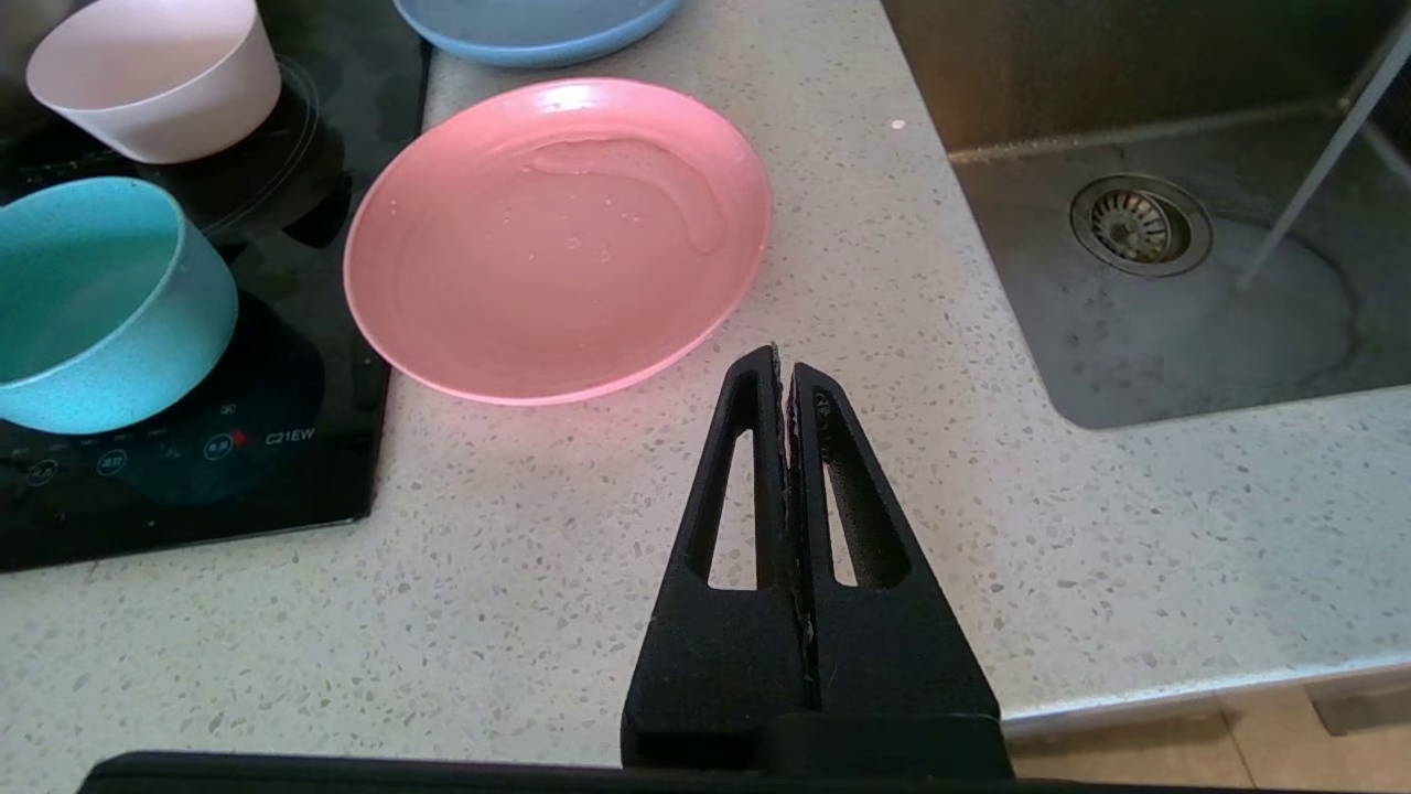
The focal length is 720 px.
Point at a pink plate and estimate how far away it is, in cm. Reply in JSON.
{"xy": [560, 235], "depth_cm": 36.9}
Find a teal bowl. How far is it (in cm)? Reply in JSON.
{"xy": [71, 376], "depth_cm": 27.8}
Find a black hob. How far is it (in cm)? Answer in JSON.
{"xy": [251, 461], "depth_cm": 31.2}
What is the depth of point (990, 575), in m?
0.26
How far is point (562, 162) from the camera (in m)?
0.39
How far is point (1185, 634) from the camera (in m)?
0.25
